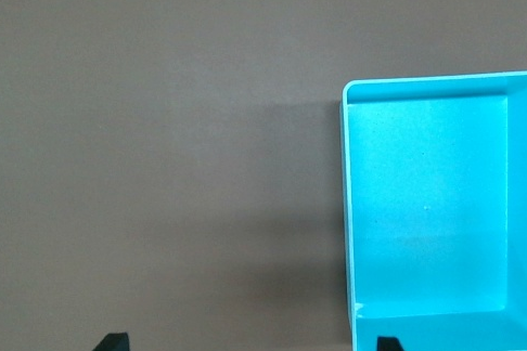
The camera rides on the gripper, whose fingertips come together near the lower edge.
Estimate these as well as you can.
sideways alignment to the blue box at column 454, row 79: 200 millimeters to the right
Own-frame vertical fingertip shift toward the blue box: Up
